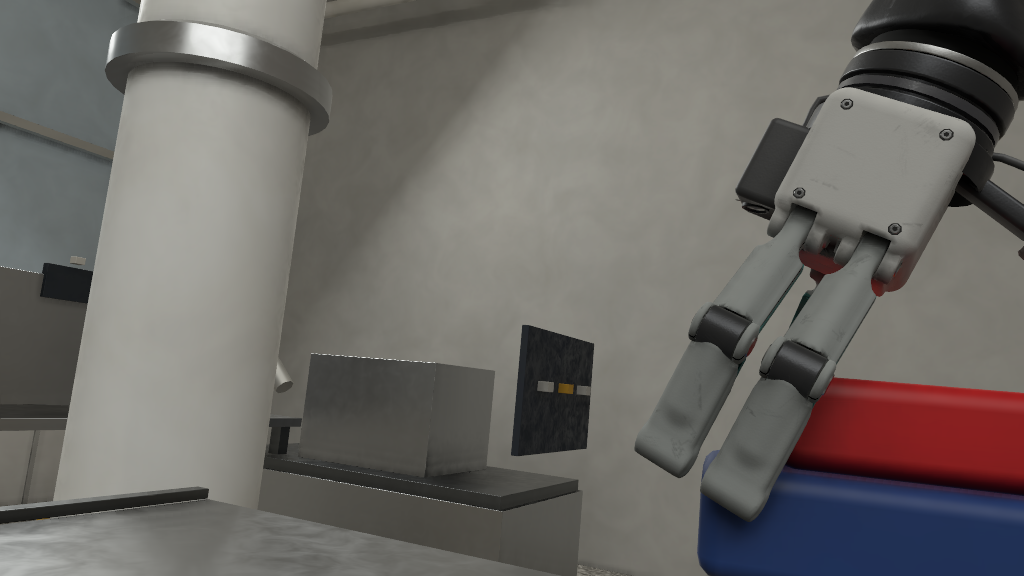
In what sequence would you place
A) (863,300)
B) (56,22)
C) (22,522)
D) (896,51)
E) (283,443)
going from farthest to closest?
(56,22) > (283,443) > (22,522) > (896,51) > (863,300)

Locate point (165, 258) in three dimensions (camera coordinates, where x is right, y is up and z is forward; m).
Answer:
(-0.623, 0.053, 1.257)

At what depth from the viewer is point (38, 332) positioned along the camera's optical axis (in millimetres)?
2420

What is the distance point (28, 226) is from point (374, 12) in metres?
3.082

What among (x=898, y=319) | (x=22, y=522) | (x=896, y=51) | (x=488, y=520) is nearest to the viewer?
(x=896, y=51)

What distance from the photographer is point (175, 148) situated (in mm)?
1285

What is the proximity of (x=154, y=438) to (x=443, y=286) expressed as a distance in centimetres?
394.4

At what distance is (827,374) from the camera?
0.708 feet

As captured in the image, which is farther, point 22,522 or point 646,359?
point 646,359

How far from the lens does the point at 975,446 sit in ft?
0.778

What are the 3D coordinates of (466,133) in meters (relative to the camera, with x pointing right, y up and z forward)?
(-0.344, 1.169, 5.288)

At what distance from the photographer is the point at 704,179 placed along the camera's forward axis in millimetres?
4423

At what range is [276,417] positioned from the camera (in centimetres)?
325.3

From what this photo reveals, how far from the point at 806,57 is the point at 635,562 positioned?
3.241m

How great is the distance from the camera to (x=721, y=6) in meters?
4.564

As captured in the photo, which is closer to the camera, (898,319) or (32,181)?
(898,319)

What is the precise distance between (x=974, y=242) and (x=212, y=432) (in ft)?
12.840

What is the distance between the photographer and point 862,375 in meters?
3.851

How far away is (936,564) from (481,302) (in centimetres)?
477.8

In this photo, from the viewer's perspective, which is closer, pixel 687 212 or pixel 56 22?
pixel 687 212

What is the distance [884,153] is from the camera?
246 millimetres

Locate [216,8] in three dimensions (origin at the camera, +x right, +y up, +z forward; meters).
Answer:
(-0.562, 0.531, 1.329)

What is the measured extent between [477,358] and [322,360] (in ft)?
5.865
